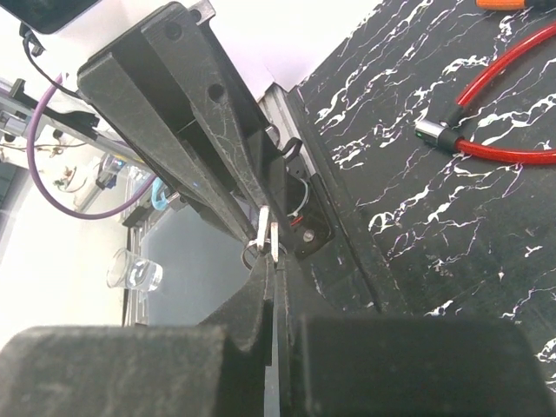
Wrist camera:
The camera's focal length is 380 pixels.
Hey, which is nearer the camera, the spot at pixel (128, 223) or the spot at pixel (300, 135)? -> Pretty sure it's the spot at pixel (300, 135).
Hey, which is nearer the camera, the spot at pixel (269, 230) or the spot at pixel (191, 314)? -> Pretty sure it's the spot at pixel (269, 230).
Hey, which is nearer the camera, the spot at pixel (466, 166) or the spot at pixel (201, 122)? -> Pretty sure it's the spot at pixel (201, 122).
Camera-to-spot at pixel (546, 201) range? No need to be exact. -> Roughly 346 mm from the viewpoint.
